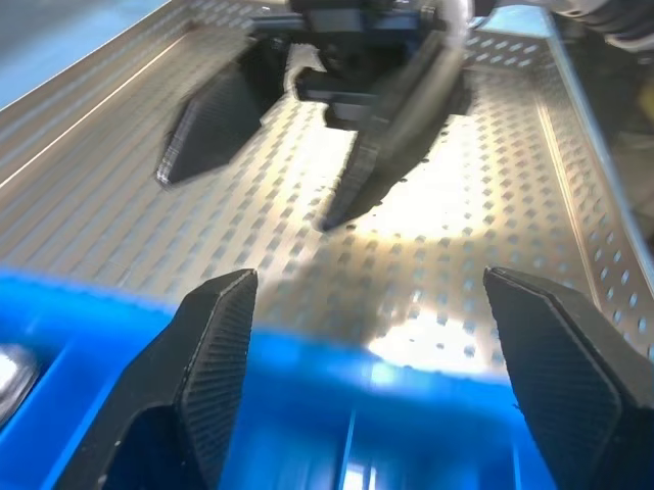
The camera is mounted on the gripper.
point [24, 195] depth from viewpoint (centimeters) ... 28
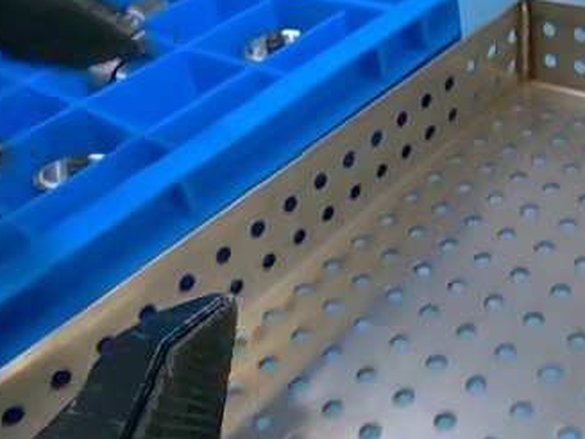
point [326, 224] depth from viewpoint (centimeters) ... 25
